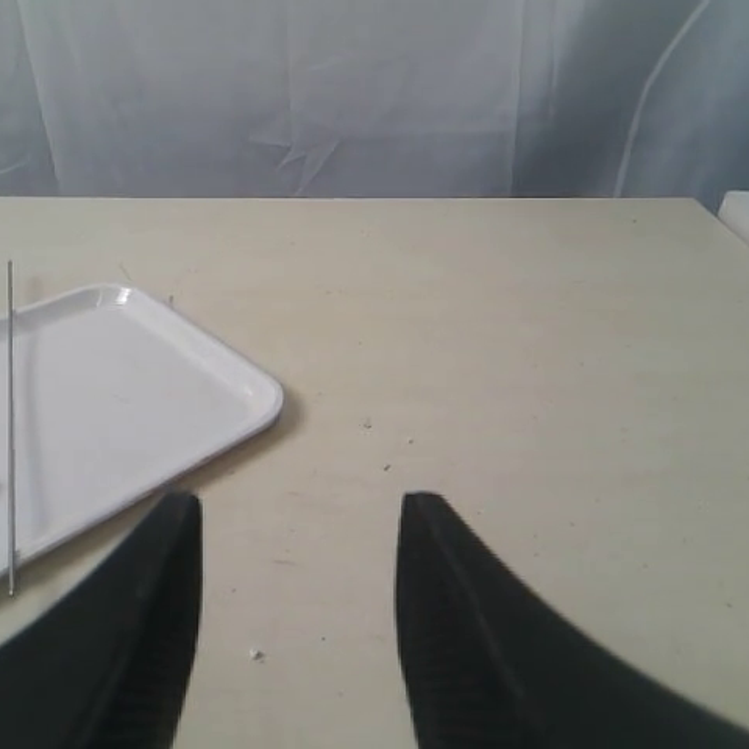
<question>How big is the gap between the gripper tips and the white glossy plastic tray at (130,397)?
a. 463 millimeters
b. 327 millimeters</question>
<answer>b.</answer>
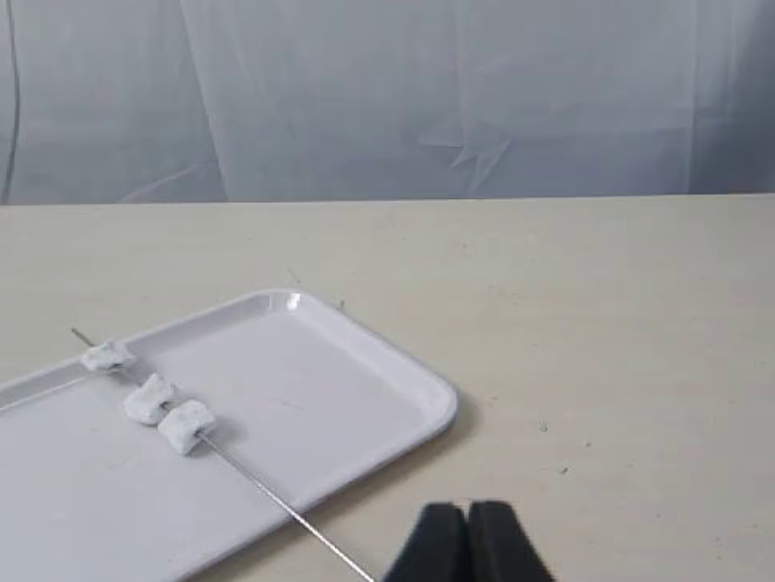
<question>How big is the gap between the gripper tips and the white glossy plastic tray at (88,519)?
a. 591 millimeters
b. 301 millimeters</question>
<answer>b.</answer>
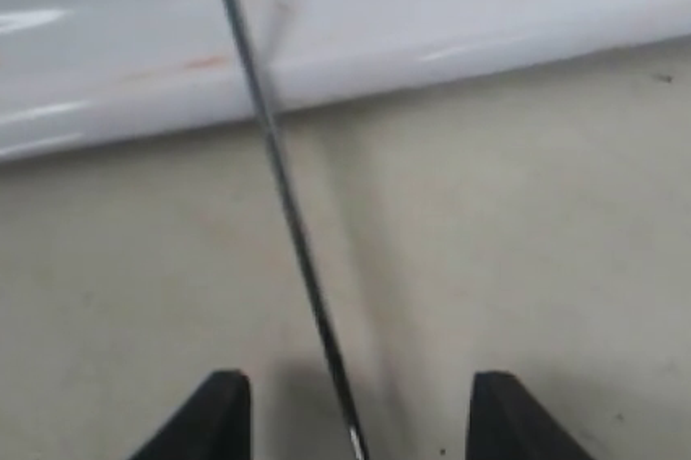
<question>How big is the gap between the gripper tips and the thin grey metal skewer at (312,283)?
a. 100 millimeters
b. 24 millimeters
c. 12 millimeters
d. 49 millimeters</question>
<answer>b.</answer>
